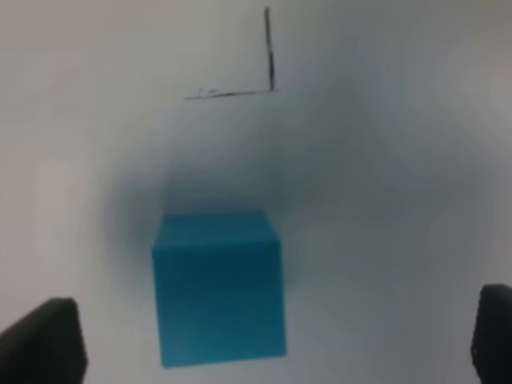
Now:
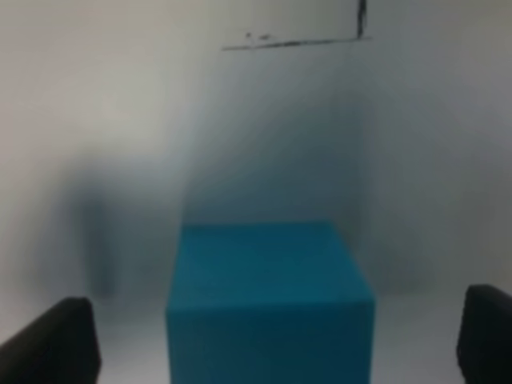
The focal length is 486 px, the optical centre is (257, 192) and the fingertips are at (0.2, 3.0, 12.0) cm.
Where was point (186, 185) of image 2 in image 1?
[164, 189]
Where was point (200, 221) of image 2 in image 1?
[175, 215]
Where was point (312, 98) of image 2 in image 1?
[245, 129]
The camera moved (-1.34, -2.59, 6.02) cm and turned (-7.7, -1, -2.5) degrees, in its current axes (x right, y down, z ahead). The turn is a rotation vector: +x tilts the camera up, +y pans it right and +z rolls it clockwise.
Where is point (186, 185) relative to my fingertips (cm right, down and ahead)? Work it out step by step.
Match in image 1: (164, 189)
Lens distortion: small
Without the rotation = (164, 189) rotated by (7.7, 1, 2.5) degrees = (174, 119)
Shift in y = 119 - 185 = -66 px
Pixels from centre = 119 - 192 = -73 px
Depth = (focal length * move down - pixels from centre * move ahead) / shift = (486 * (-2.59) - (-73) * 6.02) / (-66) = (-1258.74 - (-439.46)) / (-66) = -819.28 / (-66) = 12.4 cm
Right of the camera = (x - centre x) * depth / focal length = (186 - 257) * 12.4 / 486 = -1.8 cm
Down from the camera = (y - centre y) * depth / focal length = (185 - 192) * 12.4 / 486 = -0.2 cm
From the fingertips = (right, down, depth) - fingertips = (-1.8, -0.2, 12.4) - (0.2, 3.0, 12.0) = (-2.0, -3.2, 0.4) cm
Between the fingers? no
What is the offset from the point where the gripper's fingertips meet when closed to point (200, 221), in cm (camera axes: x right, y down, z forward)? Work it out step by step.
Match in image 1: (175, 215)
Lens distortion: small
Without the rotation = (175, 215) rotated by (7.7, 1, 2.5) degrees = (184, 146)
Shift in y = 146 - 221 = -75 px
Pixels from centre = 146 - 192 = -46 px
Depth = (focal length * move down - pixels from centre * move ahead) / shift = (486 * (-2.59) - (-46) * 6.02) / (-75) = (-1258.74 - (-276.92)) / (-75) = -981.82 / (-75) = 13.1 cm
Right of the camera = (x - centre x) * depth / focal length = (200 - 257) * 13.1 / 486 = -1.5 cm
Down from the camera = (y - centre y) * depth / focal length = (221 - 192) * 13.1 / 486 = 0.8 cm
From the fingertips = (right, down, depth) - fingertips = (-1.5, 0.8, 13.1) - (0.2, 3.0, 12.0) = (-1.7, -2.2, 1.1) cm
Between the fingers? no
